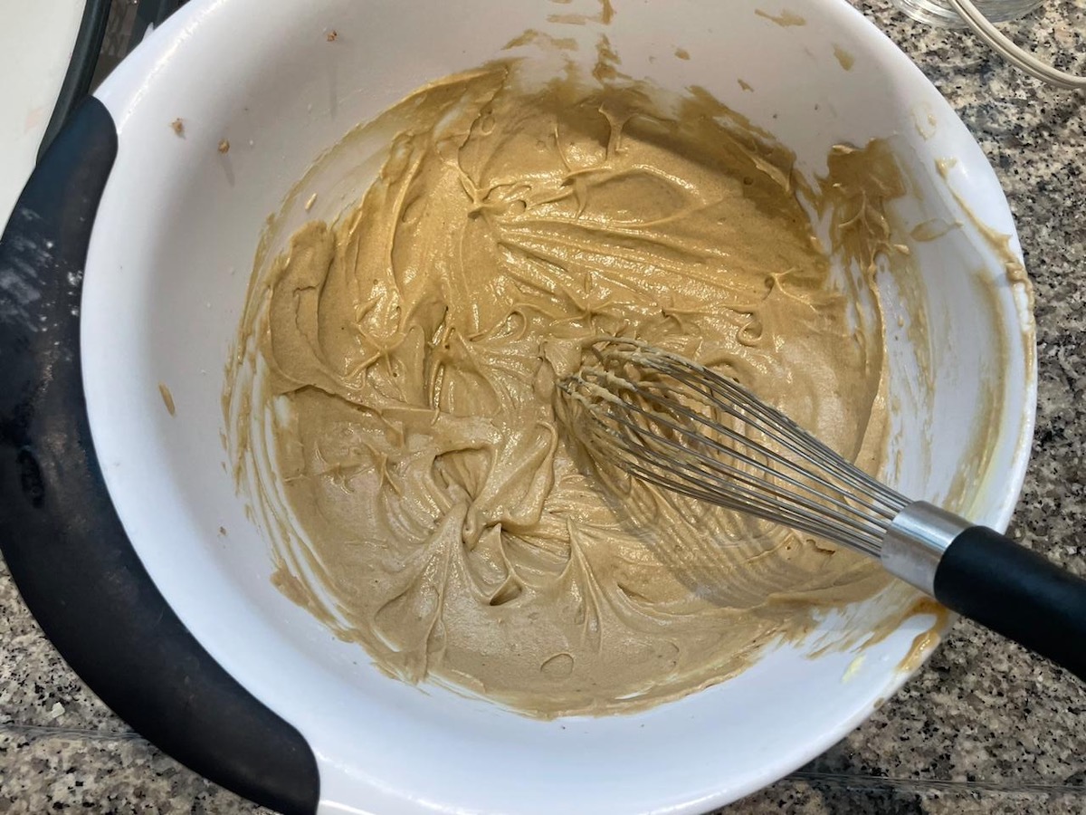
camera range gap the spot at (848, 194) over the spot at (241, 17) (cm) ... 4.7
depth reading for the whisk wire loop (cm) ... 34.8
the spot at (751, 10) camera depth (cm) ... 33.6
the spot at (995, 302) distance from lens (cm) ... 31.5
